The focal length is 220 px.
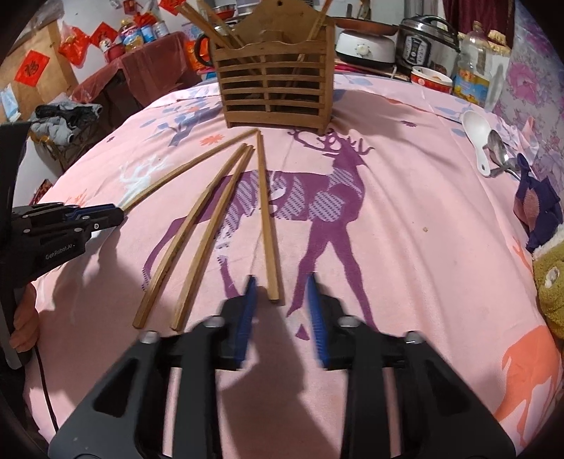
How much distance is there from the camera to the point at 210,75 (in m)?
0.762

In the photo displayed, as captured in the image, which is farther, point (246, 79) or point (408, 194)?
point (246, 79)

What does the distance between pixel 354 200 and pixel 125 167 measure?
296 millimetres

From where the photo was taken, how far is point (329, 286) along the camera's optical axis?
0.123 m

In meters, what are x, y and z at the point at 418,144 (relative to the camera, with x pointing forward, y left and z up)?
(0.216, -0.168, 0.100)

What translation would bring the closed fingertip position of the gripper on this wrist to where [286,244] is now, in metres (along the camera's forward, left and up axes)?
(0.016, -0.001, 0.024)

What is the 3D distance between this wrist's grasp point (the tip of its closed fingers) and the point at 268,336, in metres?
0.033

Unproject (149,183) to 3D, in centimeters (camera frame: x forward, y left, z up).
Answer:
(20.7, 14.8, 4.7)

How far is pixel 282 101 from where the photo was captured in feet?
0.757

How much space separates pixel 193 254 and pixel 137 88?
5.738 feet

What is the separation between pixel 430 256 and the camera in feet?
0.412

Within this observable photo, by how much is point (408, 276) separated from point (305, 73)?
0.734 feet

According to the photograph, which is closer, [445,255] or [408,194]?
[445,255]

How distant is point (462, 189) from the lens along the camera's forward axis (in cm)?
16.6

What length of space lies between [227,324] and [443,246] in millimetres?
152

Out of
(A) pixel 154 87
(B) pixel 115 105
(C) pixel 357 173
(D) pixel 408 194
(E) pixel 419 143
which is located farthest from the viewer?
(B) pixel 115 105

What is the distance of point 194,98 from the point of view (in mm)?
430

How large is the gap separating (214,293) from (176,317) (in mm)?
30

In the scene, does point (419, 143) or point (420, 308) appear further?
point (419, 143)

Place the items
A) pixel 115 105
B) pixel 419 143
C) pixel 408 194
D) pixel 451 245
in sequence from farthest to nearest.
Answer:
pixel 115 105 → pixel 419 143 → pixel 408 194 → pixel 451 245

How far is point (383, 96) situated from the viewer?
0.324m

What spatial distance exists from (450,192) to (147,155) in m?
0.367

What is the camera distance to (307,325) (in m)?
0.110

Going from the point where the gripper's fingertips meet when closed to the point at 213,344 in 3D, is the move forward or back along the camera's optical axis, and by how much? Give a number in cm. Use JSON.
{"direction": "back", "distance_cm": 6.1}

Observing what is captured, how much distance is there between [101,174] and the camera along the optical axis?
24.3 cm

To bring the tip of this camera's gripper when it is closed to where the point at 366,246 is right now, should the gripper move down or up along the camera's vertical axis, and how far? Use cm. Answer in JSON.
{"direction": "up", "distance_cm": 2.3}

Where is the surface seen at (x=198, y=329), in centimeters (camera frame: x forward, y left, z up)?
(7.2, 3.2, -4.0)
